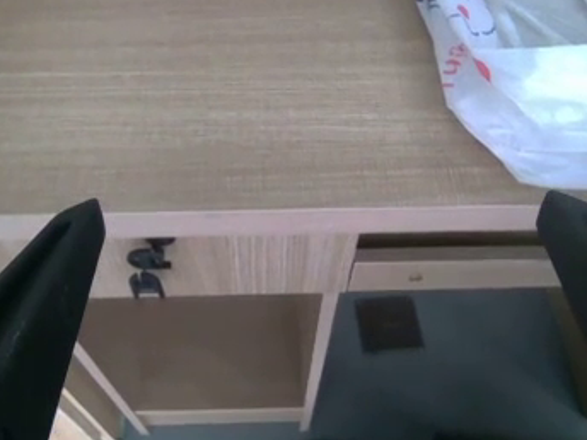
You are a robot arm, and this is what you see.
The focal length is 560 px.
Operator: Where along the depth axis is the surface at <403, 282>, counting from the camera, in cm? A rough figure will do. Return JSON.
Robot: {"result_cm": 49}
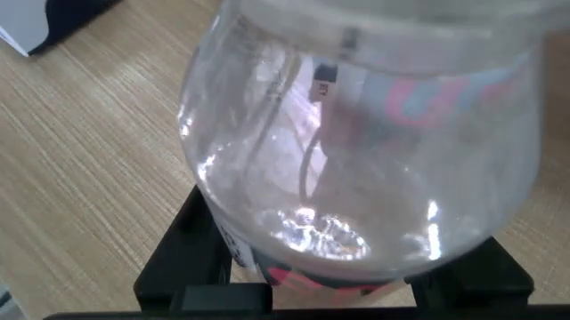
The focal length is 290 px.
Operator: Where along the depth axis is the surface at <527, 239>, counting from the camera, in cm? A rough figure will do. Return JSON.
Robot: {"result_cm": 19}
